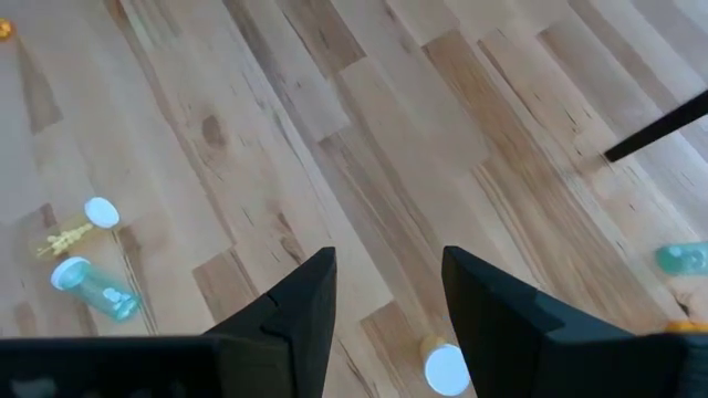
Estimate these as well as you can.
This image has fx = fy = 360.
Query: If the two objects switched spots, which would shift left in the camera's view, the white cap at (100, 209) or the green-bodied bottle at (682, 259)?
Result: the green-bodied bottle
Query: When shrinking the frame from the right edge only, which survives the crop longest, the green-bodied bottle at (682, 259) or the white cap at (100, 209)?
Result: the white cap
